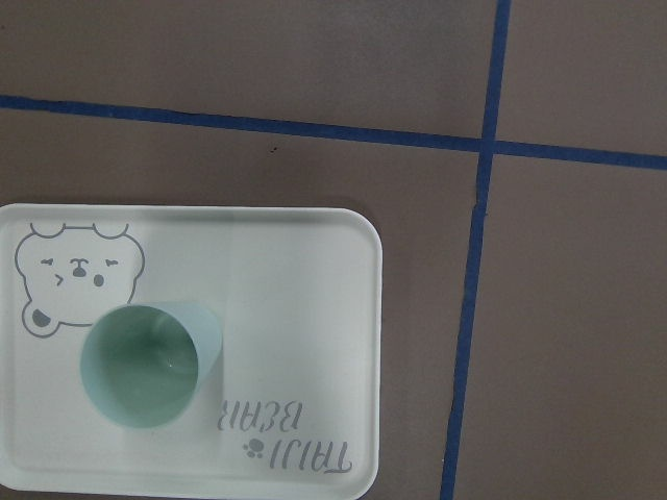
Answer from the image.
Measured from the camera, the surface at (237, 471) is 14.7 in away.
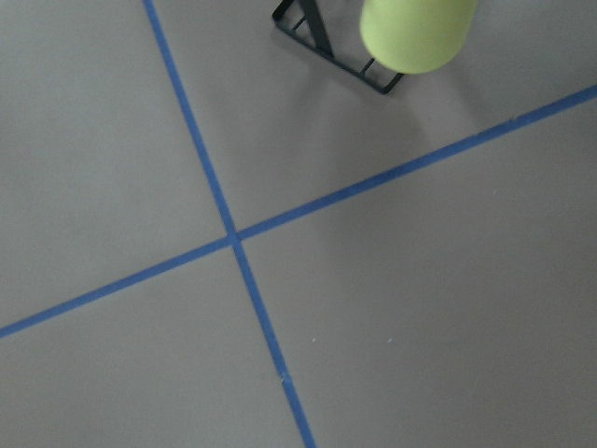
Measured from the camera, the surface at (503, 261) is 14.3 in away.
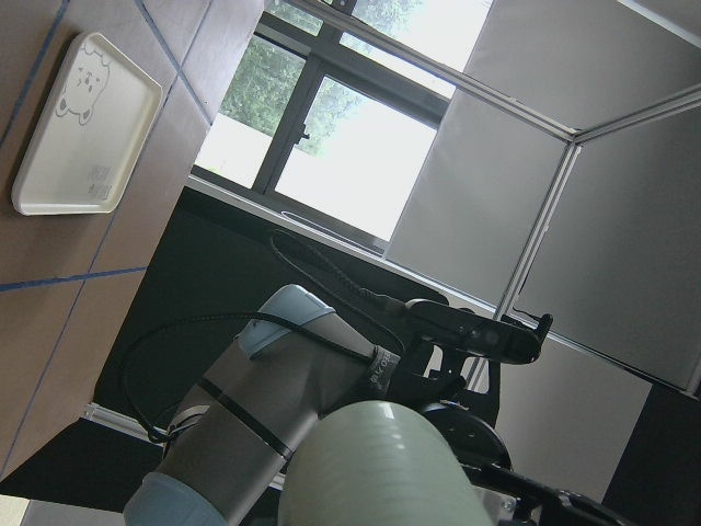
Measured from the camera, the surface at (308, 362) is 17.1 in away.
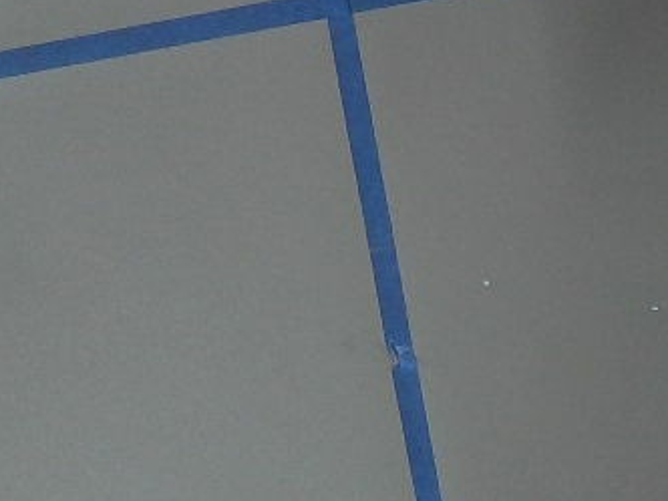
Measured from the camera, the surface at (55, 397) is 14.8 in away.
